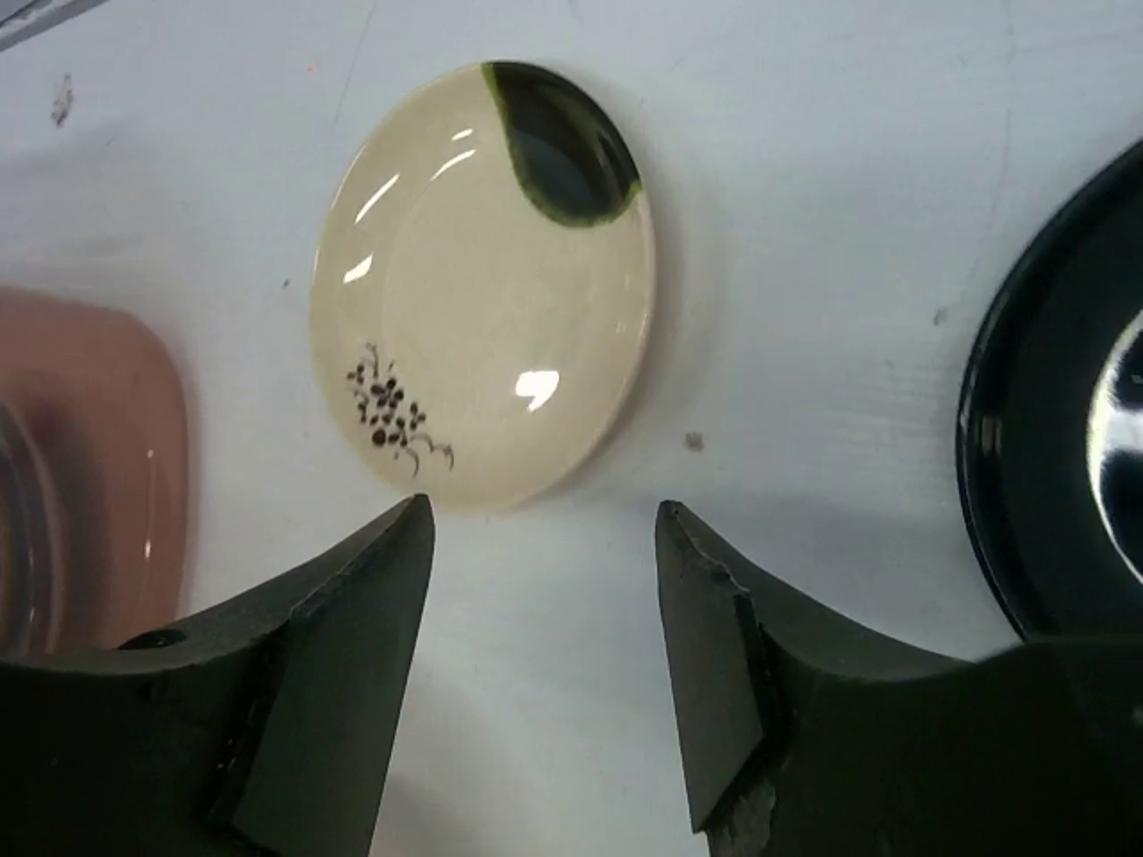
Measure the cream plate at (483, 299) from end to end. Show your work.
Real size ≈ 14.9 cm
Edge pixels: (438, 502), (530, 67)
Size in the image = √((530 - 438)² + (502 - 67)²) = 445 px
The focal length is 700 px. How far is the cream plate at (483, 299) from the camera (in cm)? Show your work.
Depth = focal length · real size / size in the image = 700 · 14.9 / 445 = 23.4 cm
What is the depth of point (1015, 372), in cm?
15.4
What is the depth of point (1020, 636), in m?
0.154
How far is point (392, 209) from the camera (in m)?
0.274
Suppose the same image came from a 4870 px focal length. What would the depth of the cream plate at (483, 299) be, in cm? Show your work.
Depth = focal length · real size / size in the image = 4870 · 14.9 / 445 = 163.1 cm
